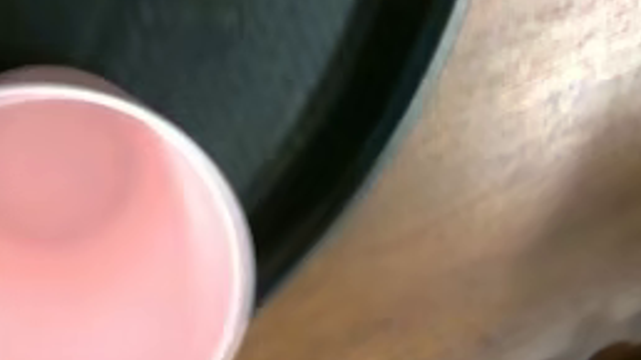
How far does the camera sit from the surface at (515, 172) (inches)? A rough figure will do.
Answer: Approx. 11 inches.
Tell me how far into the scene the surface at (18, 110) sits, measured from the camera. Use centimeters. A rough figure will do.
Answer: Approx. 21 centimeters.
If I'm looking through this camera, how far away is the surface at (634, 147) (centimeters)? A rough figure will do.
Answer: Approx. 28 centimeters.
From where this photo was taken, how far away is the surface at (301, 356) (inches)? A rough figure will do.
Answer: Approx. 11 inches.
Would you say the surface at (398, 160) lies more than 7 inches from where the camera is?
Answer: Yes.
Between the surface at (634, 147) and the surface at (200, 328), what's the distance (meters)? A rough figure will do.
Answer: Approx. 0.18 meters.
